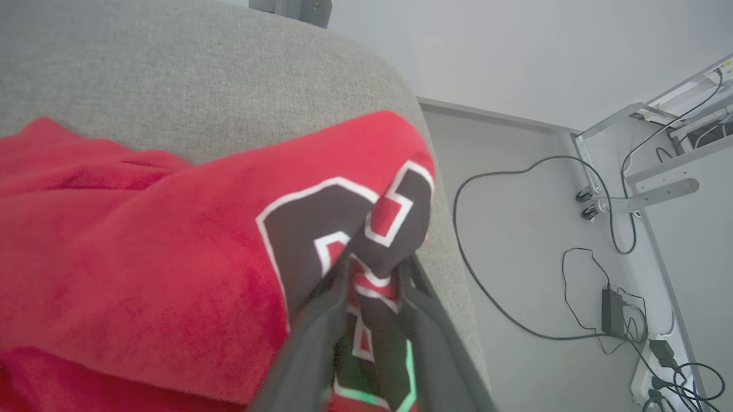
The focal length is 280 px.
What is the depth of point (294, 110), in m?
0.214
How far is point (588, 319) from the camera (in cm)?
85.9
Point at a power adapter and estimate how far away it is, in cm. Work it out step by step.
Pixel: (611, 301)
Endpoints: (613, 292), (613, 336)
Size in pixels = 336 - 292 = 44 px
Actual size ≈ 14.3 cm
Distance = focal length · actual size / size in pixels = 280 · 14.3 / 44 = 91.0 cm
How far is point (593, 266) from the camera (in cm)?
93.5
